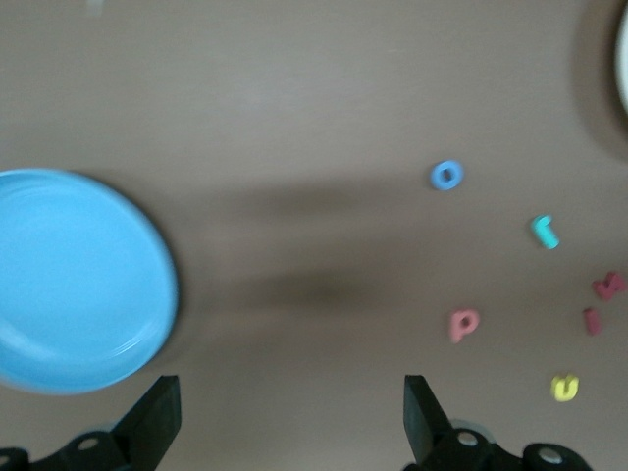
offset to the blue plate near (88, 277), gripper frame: left 0.19 m, up 0.01 m, forward 0.17 m
